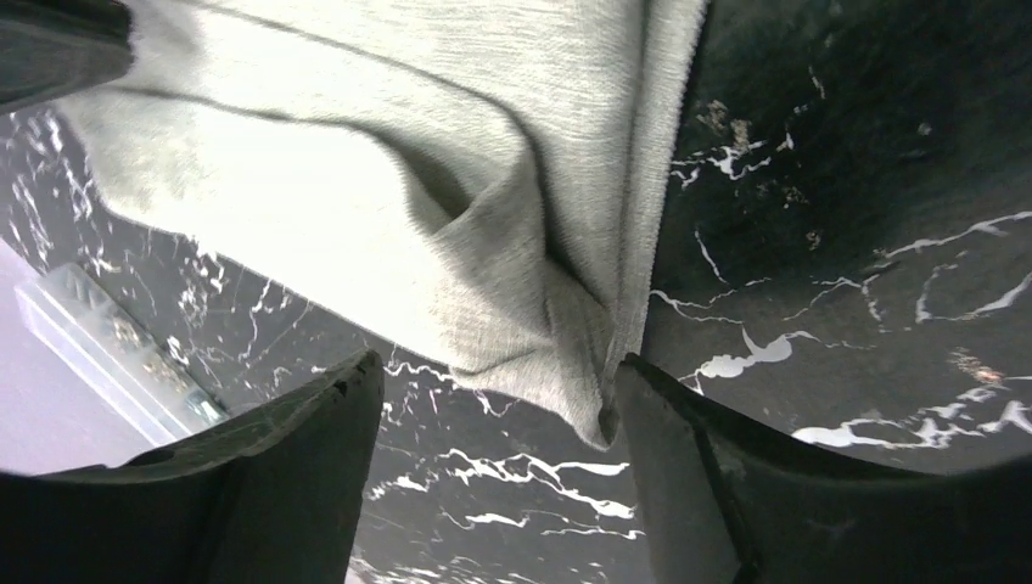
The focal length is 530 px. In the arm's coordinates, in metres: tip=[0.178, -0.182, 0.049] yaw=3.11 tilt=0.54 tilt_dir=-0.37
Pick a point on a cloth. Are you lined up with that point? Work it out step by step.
Cloth: at (420, 142)
Going straight down, the gripper lands at: (516, 335)
Error right in the picture ~ -0.037 m
Error up in the picture ~ 0.048 m
Picture right, in the arm's axes = (cos(yaw), sin(yaw)) = (cos(3.11), sin(3.11)) = (-1.000, 0.032)
Picture up, in the arm's axes = (-sin(yaw), cos(yaw)) = (-0.032, -1.000)
Move = error right * picture right + error up * picture up = -0.037 * (-1.000, 0.032) + 0.048 * (-0.032, -1.000) = (0.035, -0.049) m
Goal = tip + move = (0.178, -0.182) + (0.035, -0.049) = (0.213, -0.231) m
Distance to move = sqrt(0.035**2 + (-0.049)**2) = 0.060 m
Lined up (within 0.02 m)? 0.060 >= 0.02, so no
